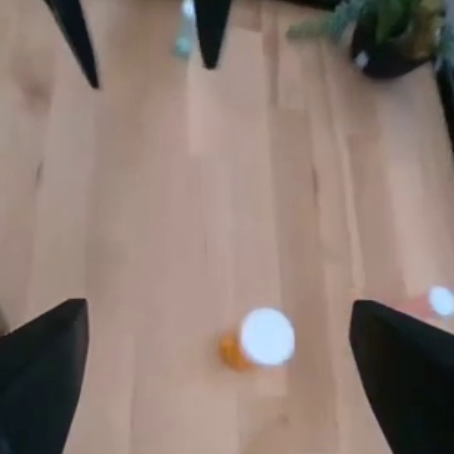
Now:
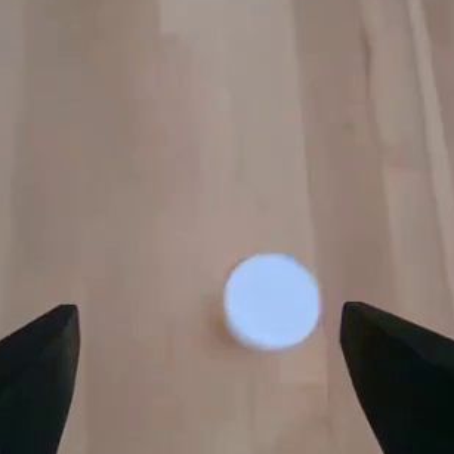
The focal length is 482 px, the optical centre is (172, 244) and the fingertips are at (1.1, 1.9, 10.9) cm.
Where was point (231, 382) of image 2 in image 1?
[227, 394]
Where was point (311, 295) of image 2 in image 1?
[288, 333]
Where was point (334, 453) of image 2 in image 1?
[290, 441]
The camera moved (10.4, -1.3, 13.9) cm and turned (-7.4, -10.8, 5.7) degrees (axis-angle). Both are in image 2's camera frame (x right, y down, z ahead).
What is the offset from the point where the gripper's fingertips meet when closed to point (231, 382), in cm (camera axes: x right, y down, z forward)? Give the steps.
Match in image 1: (227, 394)
Lens distortion: small
Corrected for the turn = (227, 394) rotated by (7.4, 10.8, -5.7) degrees = (331, 322)
Shift in x = 331 - 231 = 100 px
Pixels from centre = 331 - 172 = 159 px
Depth = (focal length · move right - pixels from centre · move ahead) / shift = (482 · 10.4 - 159 · 13.9) / 100 = (5012.8 - 2210.1) / 100 = 2802.7 / 100 = 28.0 cm
Right of the camera = (x - centre x) · depth / focal length = (231 - 172) · 28.0 / 482 = 3.4 cm
Down from the camera = (y - centre y) · depth / focal length = (382 - 244) · 28.0 / 482 = 8.0 cm
From the fingertips = (right, down, depth) - fingertips = (3.4, 8.0, 28.0) - (1.1, 1.9, 10.9) = (2.3, 6.1, 17.1) cm
Between the fingers? no
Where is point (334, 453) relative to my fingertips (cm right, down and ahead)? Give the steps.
Match in image 1: (290, 441)
Lens distortion: small
Corrected for the turn = (290, 441) rotated by (7.4, 10.8, -5.7) degrees = (402, 365)
Shift in y = 365 - 453 = -88 px
Pixels from centre = 365 - 244 = 121 px
Depth = (focal length · move down - pixels from centre · move ahead) / shift = (482 · (-1.3) - 121 · 13.9) / (-88) = (-626.6 - 1681.9) / (-88) = -2308.5 / (-88) = 26.2 cm
Right of the camera ≈ 8.9 cm
Down from the camera ≈ 11.5 cm
From the fingertips = (right, down, depth) - fingertips = (8.9, 11.5, 26.2) - (1.1, 1.9, 10.9) = (7.8, 9.6, 15.3) cm
Between the fingers? no
